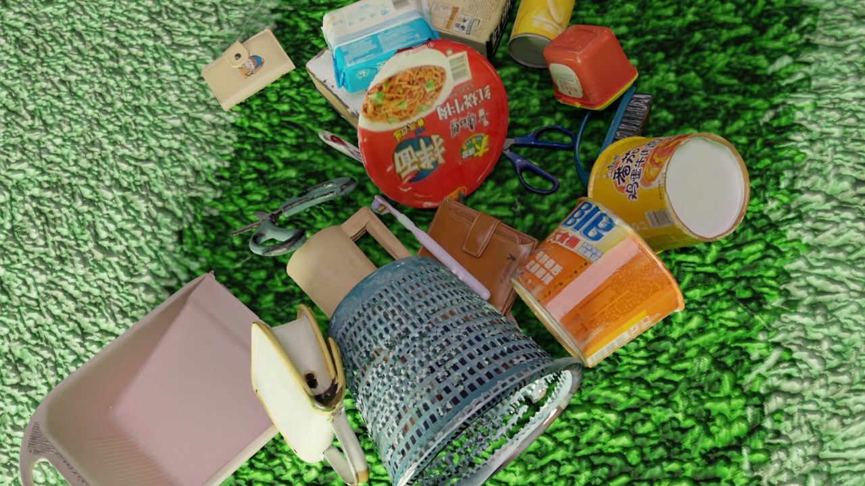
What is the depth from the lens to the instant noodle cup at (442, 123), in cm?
72.8
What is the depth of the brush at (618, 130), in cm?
74.2
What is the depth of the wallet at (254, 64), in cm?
86.2
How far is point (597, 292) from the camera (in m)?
0.571
